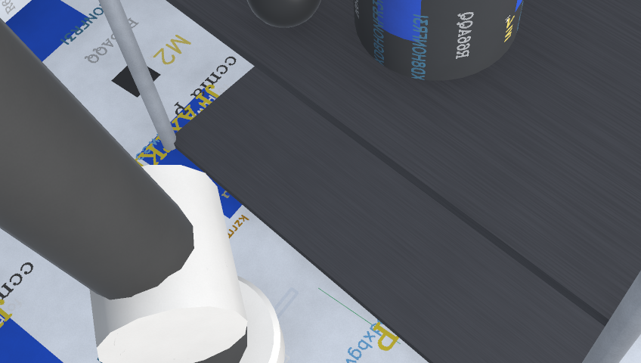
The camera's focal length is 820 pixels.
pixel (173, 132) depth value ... 66.6 cm.
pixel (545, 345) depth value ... 56.4 cm.
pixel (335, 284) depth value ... 60.7 cm.
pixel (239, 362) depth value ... 54.6 cm.
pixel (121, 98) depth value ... 71.0 cm.
